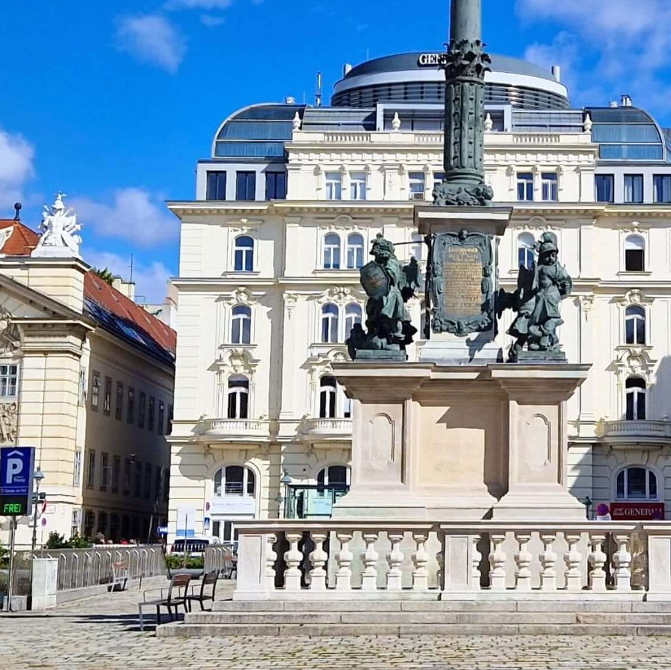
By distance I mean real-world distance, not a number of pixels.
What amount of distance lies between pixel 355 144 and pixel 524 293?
1700 inches

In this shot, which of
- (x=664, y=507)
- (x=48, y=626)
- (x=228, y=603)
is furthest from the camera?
(x=664, y=507)

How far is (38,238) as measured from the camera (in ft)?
244

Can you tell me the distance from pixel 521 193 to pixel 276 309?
1114cm

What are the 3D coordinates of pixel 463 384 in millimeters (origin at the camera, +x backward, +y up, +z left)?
(-24399, -735, -1895)

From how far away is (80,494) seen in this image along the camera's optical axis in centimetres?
6831

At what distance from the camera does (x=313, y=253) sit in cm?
6718

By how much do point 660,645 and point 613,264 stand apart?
48770 mm

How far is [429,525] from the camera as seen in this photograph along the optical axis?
74.2 ft

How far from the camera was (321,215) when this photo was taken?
220 ft

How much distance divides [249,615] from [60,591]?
51.4ft

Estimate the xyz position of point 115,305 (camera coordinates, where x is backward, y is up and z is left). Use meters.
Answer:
(-80.95, 1.45, 10.60)

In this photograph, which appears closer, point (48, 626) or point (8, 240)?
point (48, 626)

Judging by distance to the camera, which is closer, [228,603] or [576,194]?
[228,603]

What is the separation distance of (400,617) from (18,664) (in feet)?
16.4

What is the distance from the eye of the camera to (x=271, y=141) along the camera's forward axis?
70.2 m

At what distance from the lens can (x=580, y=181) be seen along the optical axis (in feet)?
222

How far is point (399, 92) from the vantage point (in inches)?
2919

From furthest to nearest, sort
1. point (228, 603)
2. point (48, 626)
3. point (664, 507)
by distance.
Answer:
point (664, 507)
point (48, 626)
point (228, 603)

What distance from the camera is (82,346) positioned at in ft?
223

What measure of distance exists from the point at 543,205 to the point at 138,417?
23750 millimetres

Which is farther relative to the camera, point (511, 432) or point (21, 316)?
point (21, 316)

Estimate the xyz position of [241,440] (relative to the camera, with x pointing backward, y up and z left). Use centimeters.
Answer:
(-6604, -414, 369)
